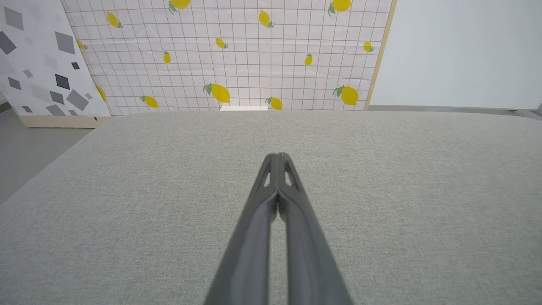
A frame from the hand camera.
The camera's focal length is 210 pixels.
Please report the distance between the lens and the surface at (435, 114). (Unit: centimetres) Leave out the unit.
46.3
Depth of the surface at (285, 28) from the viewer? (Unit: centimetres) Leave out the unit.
78.7
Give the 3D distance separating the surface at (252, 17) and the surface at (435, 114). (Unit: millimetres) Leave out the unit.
677
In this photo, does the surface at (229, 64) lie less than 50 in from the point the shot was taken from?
Yes
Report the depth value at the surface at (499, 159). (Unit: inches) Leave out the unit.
12.1
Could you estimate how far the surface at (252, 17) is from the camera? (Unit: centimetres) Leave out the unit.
76.5
